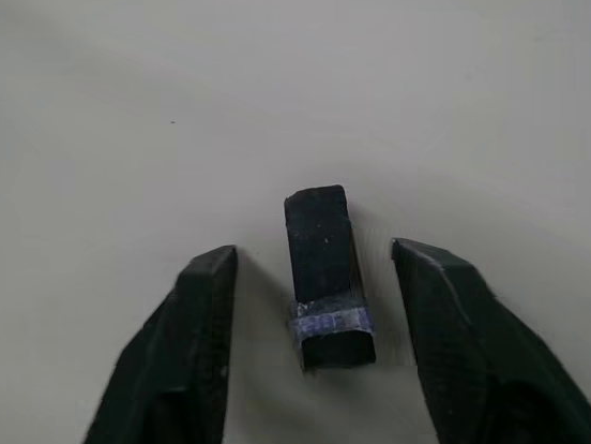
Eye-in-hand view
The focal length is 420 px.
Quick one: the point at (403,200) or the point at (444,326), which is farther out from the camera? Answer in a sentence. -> Of the point at (444,326) and the point at (403,200), the one with the larger depth is the point at (403,200).
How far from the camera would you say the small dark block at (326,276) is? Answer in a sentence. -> In this image, the depth of the small dark block at (326,276) is roughly 9.2 centimeters.
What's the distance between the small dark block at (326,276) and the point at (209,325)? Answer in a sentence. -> A string stretched from the small dark block at (326,276) to the point at (209,325) would measure 2.9 centimeters.
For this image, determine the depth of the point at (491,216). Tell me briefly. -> The depth of the point at (491,216) is 10.8 centimeters.
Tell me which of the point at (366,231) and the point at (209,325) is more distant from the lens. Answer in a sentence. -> Of the two, the point at (366,231) and the point at (209,325), the farther is the point at (366,231).
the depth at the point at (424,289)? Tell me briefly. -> The camera depth at the point at (424,289) is 8.6 centimeters.
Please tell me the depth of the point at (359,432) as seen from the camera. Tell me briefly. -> The depth of the point at (359,432) is 9.2 centimeters.
